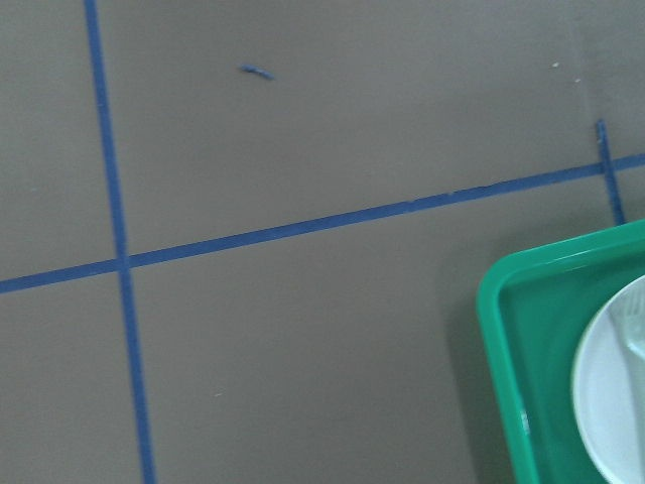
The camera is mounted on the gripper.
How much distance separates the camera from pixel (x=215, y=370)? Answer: Roughly 38 centimetres.
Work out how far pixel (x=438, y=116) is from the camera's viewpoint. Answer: Roughly 40 centimetres.
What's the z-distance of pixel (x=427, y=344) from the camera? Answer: Roughly 38 centimetres.
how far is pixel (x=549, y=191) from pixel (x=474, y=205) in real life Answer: Roughly 7 centimetres.
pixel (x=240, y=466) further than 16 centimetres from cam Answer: Yes.
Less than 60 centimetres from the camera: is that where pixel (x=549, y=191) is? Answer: Yes.
